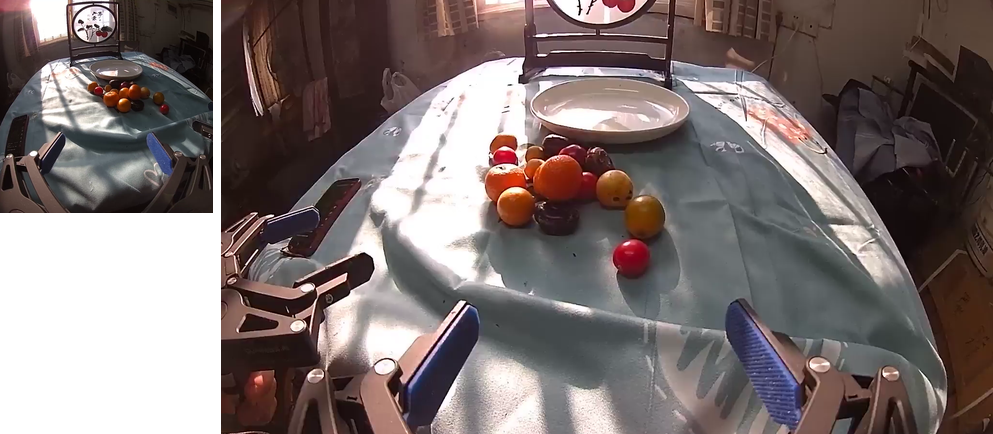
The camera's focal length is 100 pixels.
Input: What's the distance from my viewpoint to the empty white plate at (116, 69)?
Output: ~0.509 m
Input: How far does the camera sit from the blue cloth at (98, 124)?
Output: ~0.244 m
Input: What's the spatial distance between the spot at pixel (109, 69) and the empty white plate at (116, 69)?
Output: ~0.038 m
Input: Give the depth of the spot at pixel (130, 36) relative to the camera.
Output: ~0.971 m
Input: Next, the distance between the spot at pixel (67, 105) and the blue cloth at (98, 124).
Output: ~0.131 m
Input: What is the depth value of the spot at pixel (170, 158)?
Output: ~0.060 m
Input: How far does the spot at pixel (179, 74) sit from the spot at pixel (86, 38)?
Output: ~0.661 m
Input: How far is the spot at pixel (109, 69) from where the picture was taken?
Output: ~0.510 m
